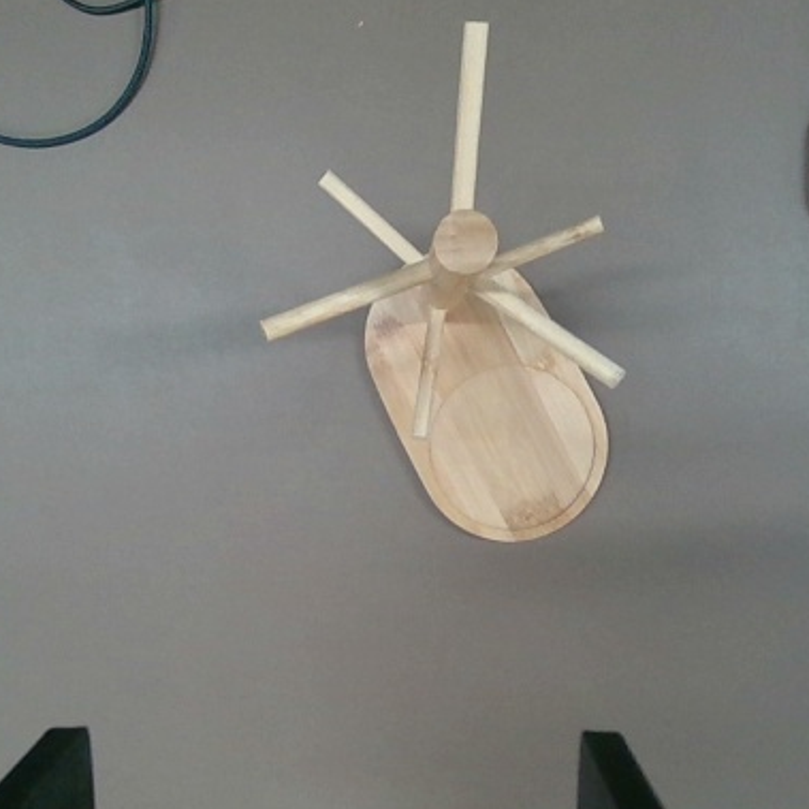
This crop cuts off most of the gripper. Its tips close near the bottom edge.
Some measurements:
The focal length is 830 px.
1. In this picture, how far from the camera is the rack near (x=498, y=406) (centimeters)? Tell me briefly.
About 59.2 centimeters.
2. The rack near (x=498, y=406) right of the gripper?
yes
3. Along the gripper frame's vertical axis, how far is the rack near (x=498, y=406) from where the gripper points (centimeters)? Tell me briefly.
Should be 6.7 centimeters up.
